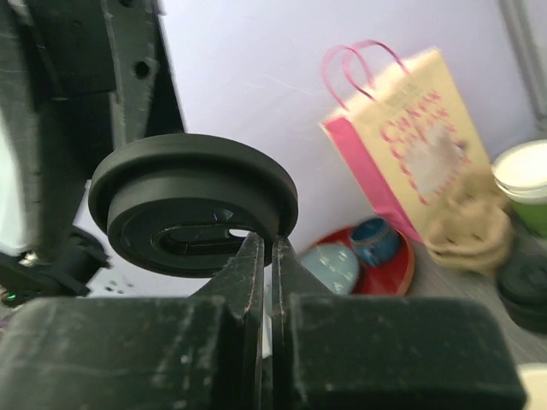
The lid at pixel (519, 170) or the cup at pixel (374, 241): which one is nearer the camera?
The lid
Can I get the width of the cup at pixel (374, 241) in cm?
About 9.1 centimeters
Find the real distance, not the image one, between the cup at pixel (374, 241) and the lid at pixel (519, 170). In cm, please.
About 24.6 centimeters
